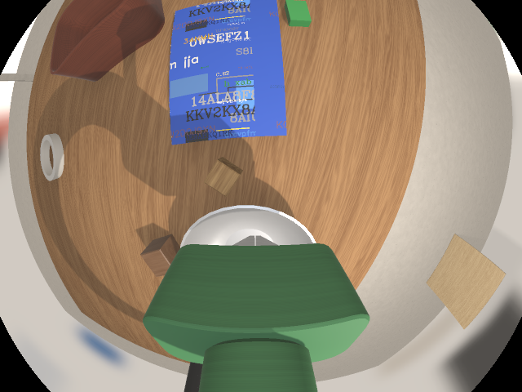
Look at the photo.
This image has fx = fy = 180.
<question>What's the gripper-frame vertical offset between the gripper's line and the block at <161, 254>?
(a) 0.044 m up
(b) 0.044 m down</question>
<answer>(b)</answer>
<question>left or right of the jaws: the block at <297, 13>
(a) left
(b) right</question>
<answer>(b)</answer>
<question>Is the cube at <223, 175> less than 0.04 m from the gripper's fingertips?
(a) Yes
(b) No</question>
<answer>(b)</answer>
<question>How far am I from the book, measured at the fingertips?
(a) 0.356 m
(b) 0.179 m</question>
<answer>(b)</answer>
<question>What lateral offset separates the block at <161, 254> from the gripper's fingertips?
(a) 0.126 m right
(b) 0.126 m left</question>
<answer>(b)</answer>
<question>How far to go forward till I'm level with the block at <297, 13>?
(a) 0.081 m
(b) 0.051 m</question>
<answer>(b)</answer>
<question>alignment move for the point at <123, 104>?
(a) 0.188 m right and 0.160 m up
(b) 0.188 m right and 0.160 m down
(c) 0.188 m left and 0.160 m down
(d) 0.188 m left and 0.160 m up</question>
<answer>(d)</answer>
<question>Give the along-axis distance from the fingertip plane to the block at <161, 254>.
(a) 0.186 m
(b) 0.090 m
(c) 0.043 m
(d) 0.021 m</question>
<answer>(d)</answer>
